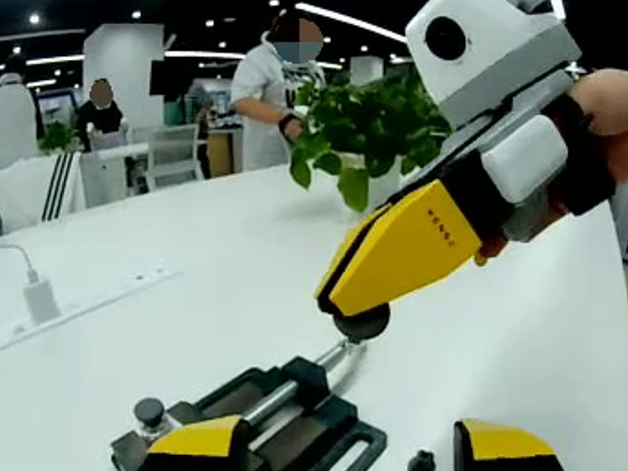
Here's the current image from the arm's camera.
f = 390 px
proximity winner pixel x=221, y=356 vs the small dark vise at x=296, y=464: small dark vise at x=296, y=464
proximity winner pixel x=70, y=174 vs pixel x=81, y=342: pixel x=81, y=342
proximity winner pixel x=499, y=88 vs pixel x=431, y=349: pixel x=499, y=88
proximity winner pixel x=481, y=329 vs pixel x=161, y=165: pixel x=481, y=329
pixel x=161, y=165 ↔ the small dark vise at x=296, y=464 distance (millimetres): 3385
